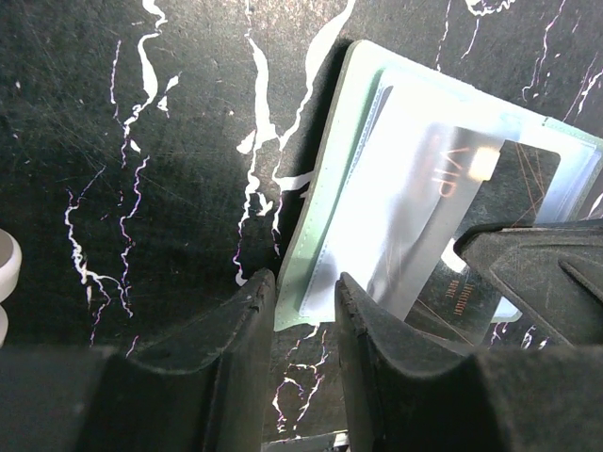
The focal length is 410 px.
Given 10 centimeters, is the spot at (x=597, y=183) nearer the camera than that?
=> no
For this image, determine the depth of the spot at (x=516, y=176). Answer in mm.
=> Roughly 168 millimeters.
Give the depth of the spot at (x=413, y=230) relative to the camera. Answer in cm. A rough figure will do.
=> It's about 17 centimeters away.
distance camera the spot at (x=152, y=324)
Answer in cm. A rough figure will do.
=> Approximately 14 centimeters.
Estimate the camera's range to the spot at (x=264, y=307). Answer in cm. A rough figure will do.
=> Around 11 centimeters.
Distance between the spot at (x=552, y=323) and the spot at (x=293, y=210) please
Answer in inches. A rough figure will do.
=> Around 4 inches, point to point.
